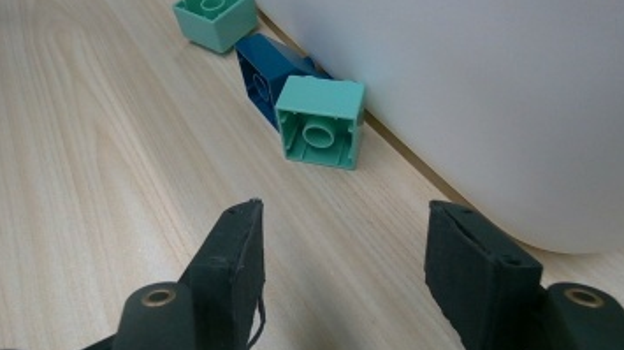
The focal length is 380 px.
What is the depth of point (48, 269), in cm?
15.0
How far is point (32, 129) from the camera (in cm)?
19.3
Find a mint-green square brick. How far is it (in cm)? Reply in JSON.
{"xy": [215, 14], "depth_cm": 20.4}
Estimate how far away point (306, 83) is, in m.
0.150
